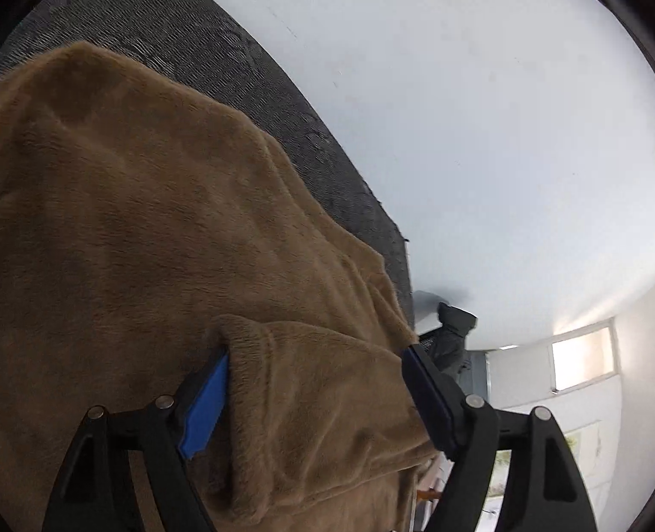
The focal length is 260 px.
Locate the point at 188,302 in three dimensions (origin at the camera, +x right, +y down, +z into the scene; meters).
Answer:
(-0.066, 0.017, 0.111)

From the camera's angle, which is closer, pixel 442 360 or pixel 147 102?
pixel 147 102

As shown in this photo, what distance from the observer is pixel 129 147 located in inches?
3.55

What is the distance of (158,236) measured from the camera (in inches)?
4.04

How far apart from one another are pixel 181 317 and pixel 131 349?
29 mm

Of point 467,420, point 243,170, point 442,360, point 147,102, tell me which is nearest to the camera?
point 467,420

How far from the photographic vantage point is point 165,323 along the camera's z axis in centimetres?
9.9

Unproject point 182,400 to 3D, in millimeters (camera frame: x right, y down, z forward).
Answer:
(-47, 43, 68)

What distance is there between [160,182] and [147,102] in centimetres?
4.6

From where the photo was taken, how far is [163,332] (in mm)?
97

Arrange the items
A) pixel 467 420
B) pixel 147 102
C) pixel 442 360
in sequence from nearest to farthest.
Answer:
pixel 467 420 → pixel 147 102 → pixel 442 360

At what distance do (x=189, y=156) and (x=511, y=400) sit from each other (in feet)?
12.307

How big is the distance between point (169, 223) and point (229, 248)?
0.037m

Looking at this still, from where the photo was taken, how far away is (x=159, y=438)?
0.050 m

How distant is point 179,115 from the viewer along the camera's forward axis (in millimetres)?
108

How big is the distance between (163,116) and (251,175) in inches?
2.71

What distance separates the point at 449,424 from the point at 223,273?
12.3cm

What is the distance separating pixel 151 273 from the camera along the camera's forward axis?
9.9 cm

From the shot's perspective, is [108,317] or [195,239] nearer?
[108,317]

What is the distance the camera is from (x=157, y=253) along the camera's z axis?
10.2cm

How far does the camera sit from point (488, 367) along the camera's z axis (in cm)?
277.3

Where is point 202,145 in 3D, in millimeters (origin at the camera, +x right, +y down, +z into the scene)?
(-70, -68, 125)
